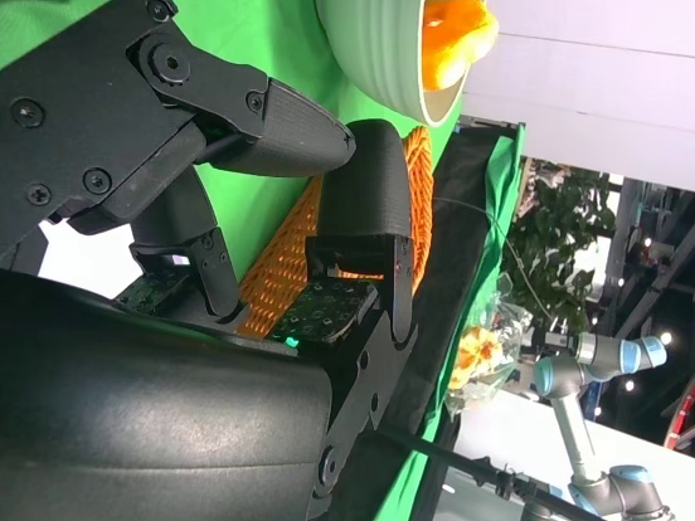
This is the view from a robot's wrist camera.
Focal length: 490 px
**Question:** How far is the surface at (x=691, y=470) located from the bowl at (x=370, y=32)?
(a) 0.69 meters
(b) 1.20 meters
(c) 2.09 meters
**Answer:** (c)

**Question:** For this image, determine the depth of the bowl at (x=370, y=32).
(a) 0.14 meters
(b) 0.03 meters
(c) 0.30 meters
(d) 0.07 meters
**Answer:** (c)

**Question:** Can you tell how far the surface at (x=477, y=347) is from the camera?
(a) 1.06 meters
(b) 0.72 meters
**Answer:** (a)

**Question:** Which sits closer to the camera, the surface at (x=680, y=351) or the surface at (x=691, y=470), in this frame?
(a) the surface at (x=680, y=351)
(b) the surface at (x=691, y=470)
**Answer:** (b)

